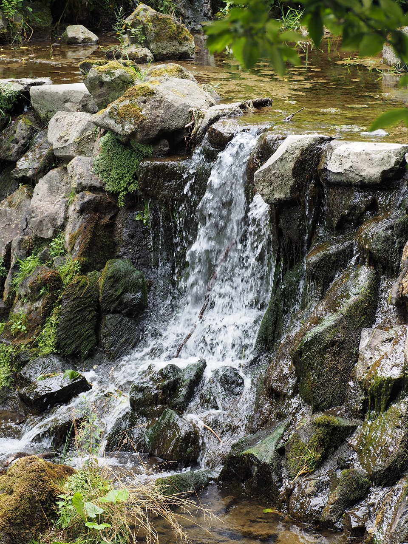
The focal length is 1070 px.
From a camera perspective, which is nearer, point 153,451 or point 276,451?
point 276,451

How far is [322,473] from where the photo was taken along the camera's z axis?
7.49 m

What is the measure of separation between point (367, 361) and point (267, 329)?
124 inches

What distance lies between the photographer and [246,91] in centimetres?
1747

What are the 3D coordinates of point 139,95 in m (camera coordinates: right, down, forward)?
(-0.82, -2.24, 13.62)

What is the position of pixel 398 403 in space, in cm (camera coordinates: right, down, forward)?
(130, 88, 718)

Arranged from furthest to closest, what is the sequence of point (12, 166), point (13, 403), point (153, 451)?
point (12, 166) → point (13, 403) → point (153, 451)

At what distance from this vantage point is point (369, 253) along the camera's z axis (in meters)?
9.00

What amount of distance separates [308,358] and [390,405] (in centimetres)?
127

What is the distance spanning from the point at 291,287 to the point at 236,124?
321cm

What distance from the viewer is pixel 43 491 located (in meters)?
6.47

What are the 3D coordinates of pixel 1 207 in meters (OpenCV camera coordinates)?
(-3.07, -0.98, 16.23)

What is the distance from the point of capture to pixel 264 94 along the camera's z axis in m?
16.7

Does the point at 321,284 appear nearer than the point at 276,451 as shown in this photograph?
No

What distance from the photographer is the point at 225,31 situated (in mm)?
2398

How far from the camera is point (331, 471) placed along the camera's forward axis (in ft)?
24.4

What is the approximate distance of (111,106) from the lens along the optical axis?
13711 mm

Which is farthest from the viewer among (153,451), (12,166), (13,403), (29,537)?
(12,166)

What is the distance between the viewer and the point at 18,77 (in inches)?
771

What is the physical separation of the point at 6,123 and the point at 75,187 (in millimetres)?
4034

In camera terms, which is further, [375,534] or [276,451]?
[276,451]

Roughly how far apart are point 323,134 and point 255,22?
385 inches

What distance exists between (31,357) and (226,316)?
239 centimetres
